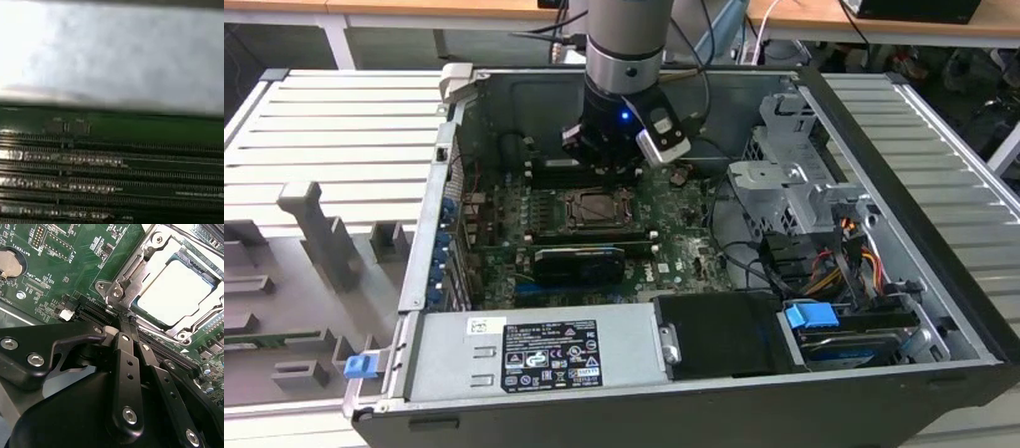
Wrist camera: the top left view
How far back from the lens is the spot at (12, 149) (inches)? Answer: 7.0 inches
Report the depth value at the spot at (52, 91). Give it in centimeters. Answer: 2.9 centimeters
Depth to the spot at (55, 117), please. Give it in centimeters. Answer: 17.7 centimeters
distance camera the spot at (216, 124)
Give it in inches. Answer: 6.9 inches
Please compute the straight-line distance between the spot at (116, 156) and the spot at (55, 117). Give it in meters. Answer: 0.028 meters
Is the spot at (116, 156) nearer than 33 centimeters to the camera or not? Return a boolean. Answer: true
